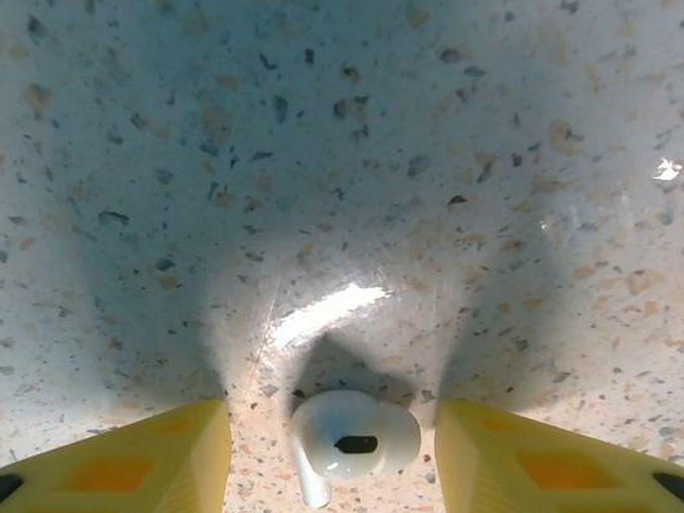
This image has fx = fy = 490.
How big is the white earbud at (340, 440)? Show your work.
Real span ≈ 2.3 cm
Edges: (295, 462), (405, 409)
Apparent span = √((405 − 295)² + (462 − 409)²) = 122 px
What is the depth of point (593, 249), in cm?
7.4
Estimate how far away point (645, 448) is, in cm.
9.7
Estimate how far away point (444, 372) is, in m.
0.088
